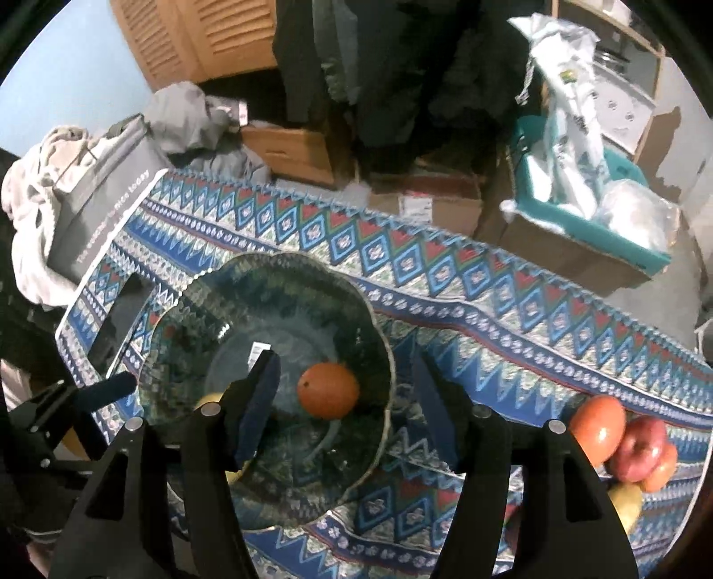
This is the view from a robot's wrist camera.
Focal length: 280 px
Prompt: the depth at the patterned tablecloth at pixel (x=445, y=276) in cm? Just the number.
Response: 25.1

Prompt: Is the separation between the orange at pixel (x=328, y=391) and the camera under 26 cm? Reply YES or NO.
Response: YES.

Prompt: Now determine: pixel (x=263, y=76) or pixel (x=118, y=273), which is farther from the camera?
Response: pixel (x=263, y=76)

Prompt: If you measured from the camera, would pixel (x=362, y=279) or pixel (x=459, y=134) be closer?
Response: pixel (x=362, y=279)

